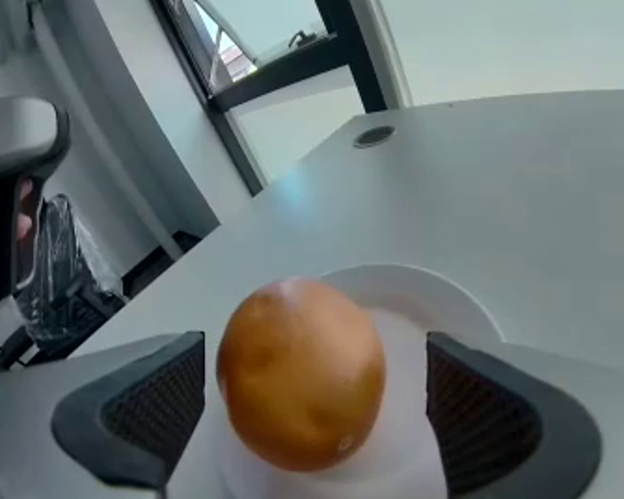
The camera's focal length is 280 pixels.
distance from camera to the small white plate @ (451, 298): 14.0 cm
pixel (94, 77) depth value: 126.8 cm
